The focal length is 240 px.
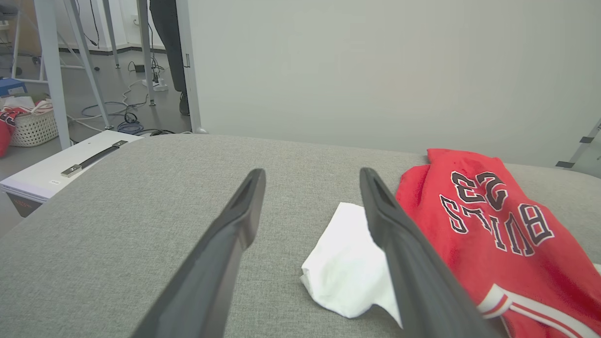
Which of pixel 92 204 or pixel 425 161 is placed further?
pixel 425 161

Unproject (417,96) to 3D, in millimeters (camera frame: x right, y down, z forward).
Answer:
(315, -196, 627)

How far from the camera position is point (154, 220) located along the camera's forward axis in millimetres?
269

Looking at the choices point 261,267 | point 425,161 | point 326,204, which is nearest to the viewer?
point 261,267

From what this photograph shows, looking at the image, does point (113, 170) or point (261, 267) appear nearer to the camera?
point (261, 267)

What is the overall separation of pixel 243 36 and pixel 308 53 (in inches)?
6.45

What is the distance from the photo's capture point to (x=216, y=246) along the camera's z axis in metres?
0.068

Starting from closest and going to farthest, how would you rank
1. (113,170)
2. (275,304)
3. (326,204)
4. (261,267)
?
(275,304), (261,267), (326,204), (113,170)

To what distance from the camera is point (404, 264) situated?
0.065 m

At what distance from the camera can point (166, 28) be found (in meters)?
1.041

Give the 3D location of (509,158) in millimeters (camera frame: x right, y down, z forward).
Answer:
(646, -32, 714)

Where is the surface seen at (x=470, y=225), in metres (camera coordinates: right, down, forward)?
(0.212, 0.070, 0.294)

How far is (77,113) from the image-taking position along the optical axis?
4.110 feet

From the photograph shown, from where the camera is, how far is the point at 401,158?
1.479 feet

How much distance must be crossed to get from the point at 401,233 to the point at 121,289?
242 mm

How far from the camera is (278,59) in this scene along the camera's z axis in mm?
598

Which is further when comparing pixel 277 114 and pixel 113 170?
pixel 277 114

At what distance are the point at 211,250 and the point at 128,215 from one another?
269 mm

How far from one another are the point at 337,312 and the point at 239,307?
82 mm

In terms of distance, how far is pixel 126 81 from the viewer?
1807 mm

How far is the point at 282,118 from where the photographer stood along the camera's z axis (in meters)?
0.689

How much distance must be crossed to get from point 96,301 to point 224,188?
0.541ft

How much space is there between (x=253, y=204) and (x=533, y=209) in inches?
14.34
